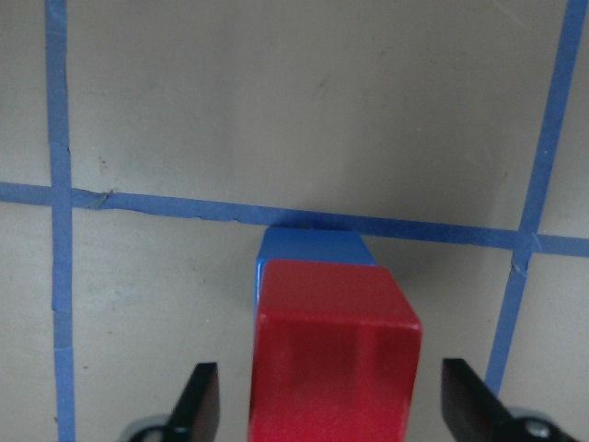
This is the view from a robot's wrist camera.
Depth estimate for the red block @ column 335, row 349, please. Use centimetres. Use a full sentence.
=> From where the picture was taken, the red block @ column 335, row 349 is about 12 centimetres away.
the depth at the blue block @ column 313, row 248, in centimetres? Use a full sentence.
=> The estimated depth of the blue block @ column 313, row 248 from the camera is 19 centimetres.
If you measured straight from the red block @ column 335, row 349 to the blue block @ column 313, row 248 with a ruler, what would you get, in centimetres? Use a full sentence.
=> The real-world distance between the red block @ column 335, row 349 and the blue block @ column 313, row 248 is approximately 7 centimetres.
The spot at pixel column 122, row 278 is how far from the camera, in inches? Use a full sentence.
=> Relative to the camera, the spot at pixel column 122, row 278 sits at a depth of 9 inches.
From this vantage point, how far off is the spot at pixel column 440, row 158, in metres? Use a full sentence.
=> The spot at pixel column 440, row 158 lies at roughly 0.21 metres from the camera.
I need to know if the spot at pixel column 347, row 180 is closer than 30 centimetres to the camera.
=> Yes
